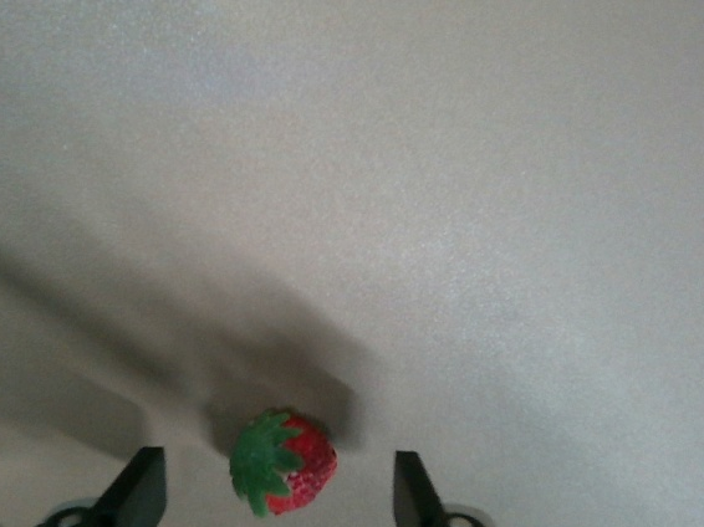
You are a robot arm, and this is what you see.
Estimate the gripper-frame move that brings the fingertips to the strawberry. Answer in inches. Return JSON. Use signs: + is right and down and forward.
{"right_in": 0.1, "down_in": -0.5, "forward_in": -0.5}
